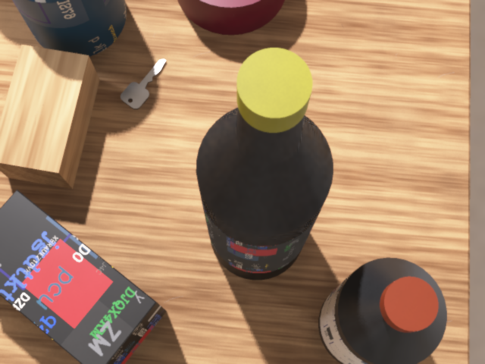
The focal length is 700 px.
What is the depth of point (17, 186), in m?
0.58
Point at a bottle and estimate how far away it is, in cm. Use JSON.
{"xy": [383, 315], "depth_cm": 39.6}
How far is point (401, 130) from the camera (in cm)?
59.2
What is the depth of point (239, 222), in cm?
37.5
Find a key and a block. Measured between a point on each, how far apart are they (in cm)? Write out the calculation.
Key: pixel (140, 89), depth ≈ 59.7 cm
Block: pixel (47, 116), depth ≈ 54.4 cm
Gap across the image ≈ 7.0 cm
Depth gap = 59.7 − 54.4 = 5.3 cm
Total distance = √(gap across the image² + depth gap²) = √(7.0² + 5.3²) = 8.8 cm
